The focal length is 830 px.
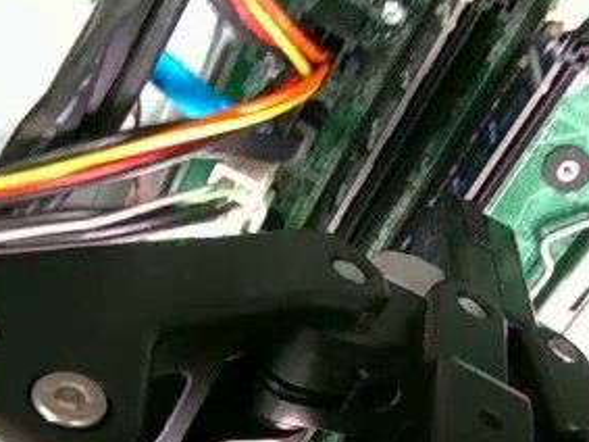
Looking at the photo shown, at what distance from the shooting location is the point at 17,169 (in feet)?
0.518

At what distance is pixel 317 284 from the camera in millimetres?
110

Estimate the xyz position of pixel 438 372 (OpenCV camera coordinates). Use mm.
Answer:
(17, 18, 94)

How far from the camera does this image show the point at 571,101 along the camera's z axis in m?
0.186

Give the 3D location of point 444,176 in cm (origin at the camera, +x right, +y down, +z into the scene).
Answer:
(3.5, -1.0, 19.3)

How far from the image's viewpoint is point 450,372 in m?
0.095

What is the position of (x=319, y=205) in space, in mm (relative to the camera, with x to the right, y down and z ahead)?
(7, -4, 205)

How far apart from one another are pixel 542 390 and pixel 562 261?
0.322 ft

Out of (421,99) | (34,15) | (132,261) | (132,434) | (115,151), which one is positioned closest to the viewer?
(132,434)

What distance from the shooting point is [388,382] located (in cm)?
10.9

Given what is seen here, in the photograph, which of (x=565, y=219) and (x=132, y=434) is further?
(x=565, y=219)

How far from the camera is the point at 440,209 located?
16.1 cm

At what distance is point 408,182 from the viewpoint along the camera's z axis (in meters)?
0.197

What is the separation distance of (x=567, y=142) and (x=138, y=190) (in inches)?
3.86

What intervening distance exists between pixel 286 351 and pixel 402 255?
39 mm

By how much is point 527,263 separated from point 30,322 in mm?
150

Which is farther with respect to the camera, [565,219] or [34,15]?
[34,15]

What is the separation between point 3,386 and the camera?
73 mm

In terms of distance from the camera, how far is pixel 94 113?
0.516 feet

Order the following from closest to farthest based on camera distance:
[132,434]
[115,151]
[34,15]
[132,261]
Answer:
[132,434], [132,261], [115,151], [34,15]

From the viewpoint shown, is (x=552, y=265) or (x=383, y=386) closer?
(x=383, y=386)

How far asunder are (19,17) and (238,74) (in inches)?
2.39
